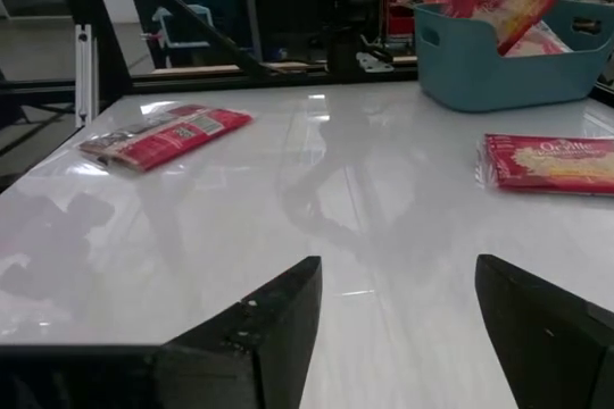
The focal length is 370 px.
- If this photo were flipped left-to-right, would the barcode be to the left or right of the red snack packet at (563,165)?
= right
- Which edge of the photo, left or right, is the barcode farther from?
= right
